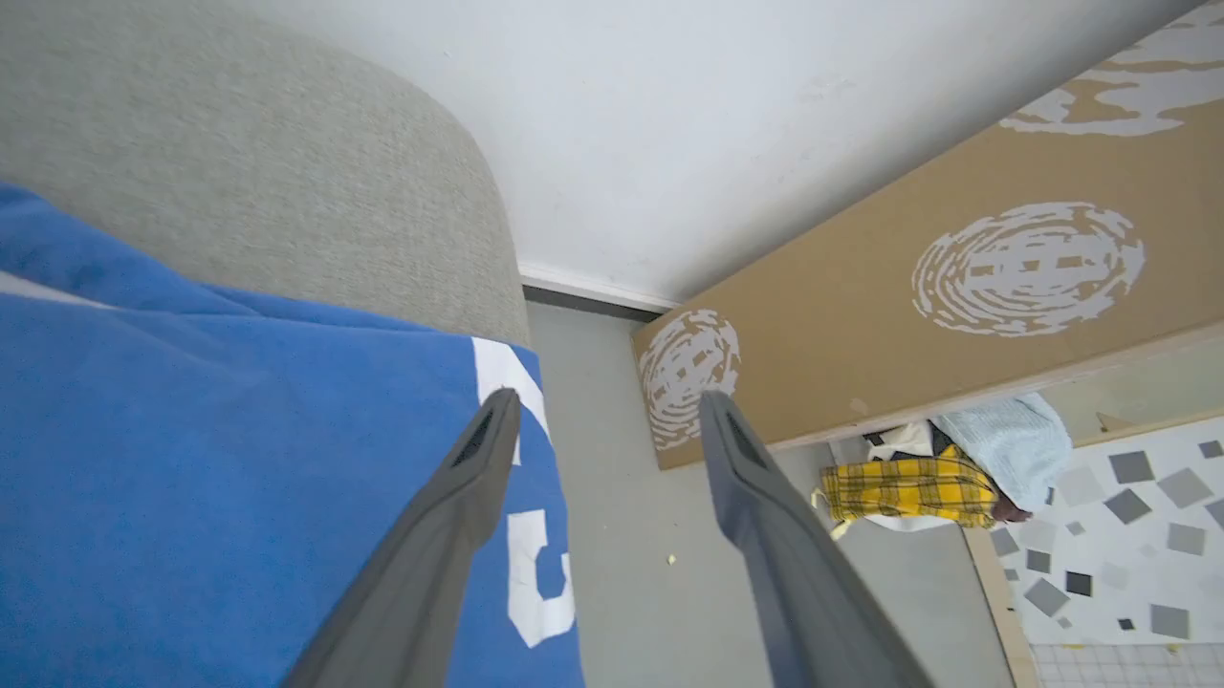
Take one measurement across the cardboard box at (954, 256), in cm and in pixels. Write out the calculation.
Actual span ≈ 22.5 cm
Endpoints: (908, 175), (1029, 388)
Span in the image = sqrt((1029 - 908)^2 + (388 - 175)^2) = 245 px
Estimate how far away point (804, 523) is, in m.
0.068
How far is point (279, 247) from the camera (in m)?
0.194
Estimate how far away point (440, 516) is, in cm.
7.5
